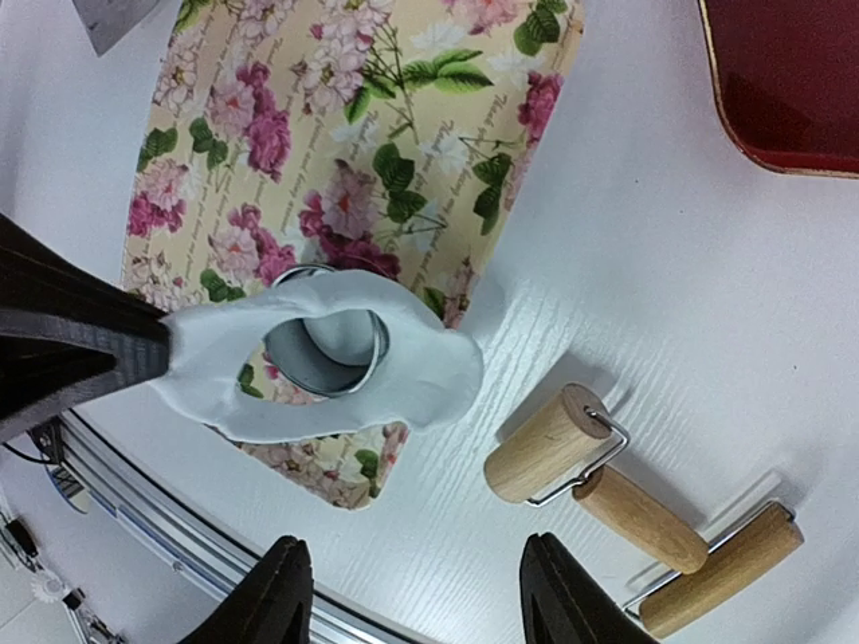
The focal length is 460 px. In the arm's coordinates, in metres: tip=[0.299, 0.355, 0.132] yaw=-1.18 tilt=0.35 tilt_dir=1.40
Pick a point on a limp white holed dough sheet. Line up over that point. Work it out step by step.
Limp white holed dough sheet: pixel (430, 379)
Spot straight below the gripper: (507, 355)
Error right in the picture ≈ -0.025 m
Error up in the picture ≈ 0.004 m
Picture right, in the arm's axes = (cos(yaw), sin(yaw)) = (cos(-1.18), sin(-1.18)) = (0.381, -0.925)
Picture up, in the arm's axes = (-sin(yaw), cos(yaw)) = (0.925, 0.381)
Move = error right × picture right + error up × picture up = -0.025 × (0.381, -0.925) + 0.004 × (0.925, 0.381) = (-0.006, 0.025) m
New position = tip + move = (0.299, 0.355) + (-0.006, 0.025) = (0.293, 0.380) m
Length of the move = √((-0.006)² + 0.025²) = 0.026 m
Lined up before the move (within 0.02 m)? 0.026 ≥ 0.02, so no
